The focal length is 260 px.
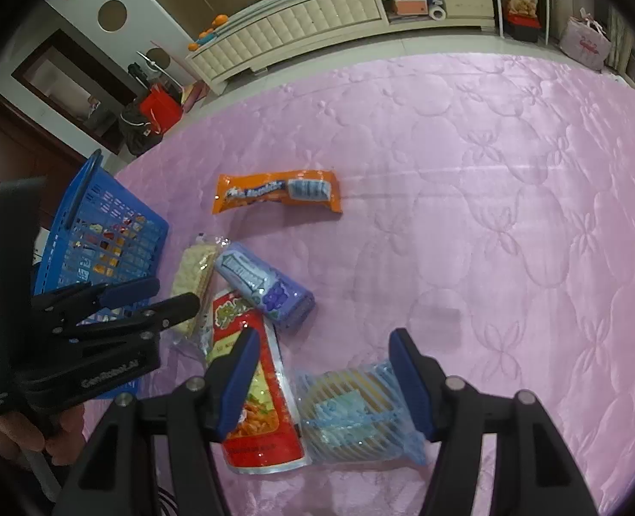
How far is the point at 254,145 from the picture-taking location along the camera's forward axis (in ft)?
0.815

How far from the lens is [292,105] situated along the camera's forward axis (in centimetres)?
24.8

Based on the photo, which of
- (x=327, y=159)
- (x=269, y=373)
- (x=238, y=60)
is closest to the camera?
(x=269, y=373)

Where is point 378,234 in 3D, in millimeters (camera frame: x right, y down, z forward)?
(38, -15, 160)

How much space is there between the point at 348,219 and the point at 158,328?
0.137m

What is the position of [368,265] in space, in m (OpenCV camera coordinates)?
(0.031, 0.005, 0.156)

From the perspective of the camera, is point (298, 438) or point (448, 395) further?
point (298, 438)

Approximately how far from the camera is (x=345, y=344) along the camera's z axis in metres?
0.145

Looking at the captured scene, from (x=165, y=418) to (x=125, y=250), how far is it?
215 millimetres

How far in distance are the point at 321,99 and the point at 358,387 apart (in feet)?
0.832

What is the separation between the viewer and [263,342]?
16.2 centimetres

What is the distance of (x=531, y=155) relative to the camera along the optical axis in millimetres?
129

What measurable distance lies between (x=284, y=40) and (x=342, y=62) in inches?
14.21

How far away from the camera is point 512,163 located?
0.441 ft

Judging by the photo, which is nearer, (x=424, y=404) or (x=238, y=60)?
(x=424, y=404)

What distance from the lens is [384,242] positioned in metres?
0.156

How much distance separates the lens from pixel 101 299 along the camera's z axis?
14.1 cm
